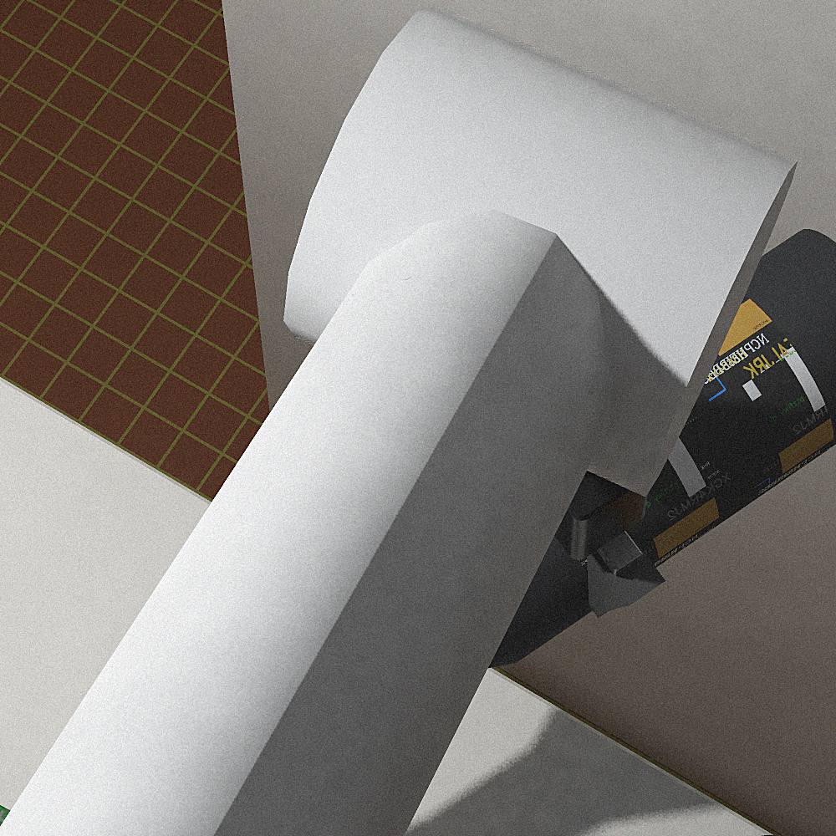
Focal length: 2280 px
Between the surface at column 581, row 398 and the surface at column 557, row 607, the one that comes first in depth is the surface at column 581, row 398.
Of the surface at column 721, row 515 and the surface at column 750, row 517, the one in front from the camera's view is the surface at column 721, row 515.
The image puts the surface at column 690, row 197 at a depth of 0.566 meters.
